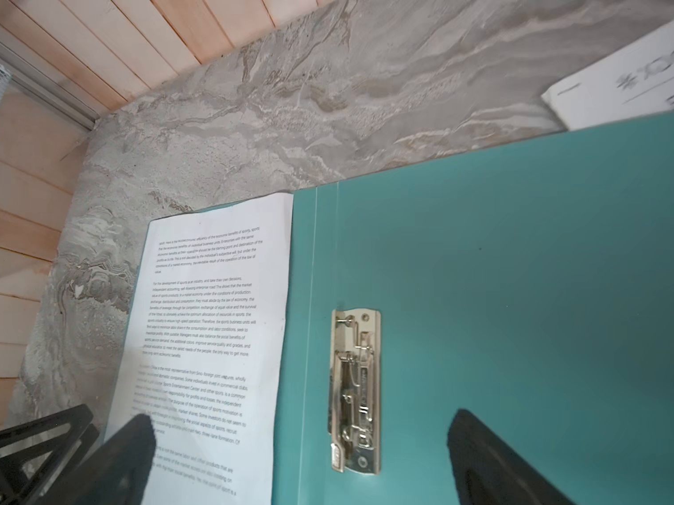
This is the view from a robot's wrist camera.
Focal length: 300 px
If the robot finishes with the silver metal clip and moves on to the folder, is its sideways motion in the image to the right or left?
right
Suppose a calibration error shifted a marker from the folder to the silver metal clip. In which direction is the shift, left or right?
left
